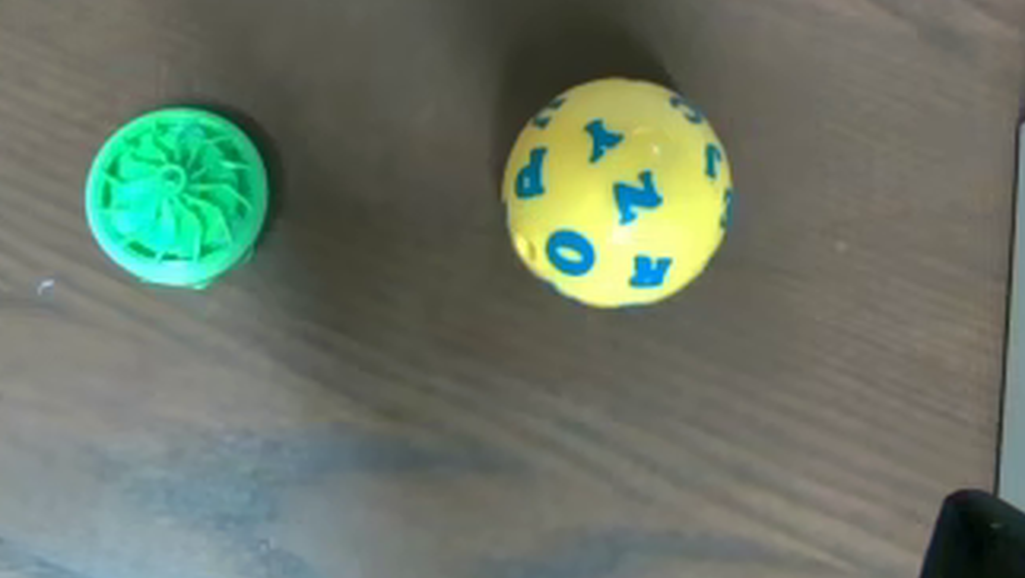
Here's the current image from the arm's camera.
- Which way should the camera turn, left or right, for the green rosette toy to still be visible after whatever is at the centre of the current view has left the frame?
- left
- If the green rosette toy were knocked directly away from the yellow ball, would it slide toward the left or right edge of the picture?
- left
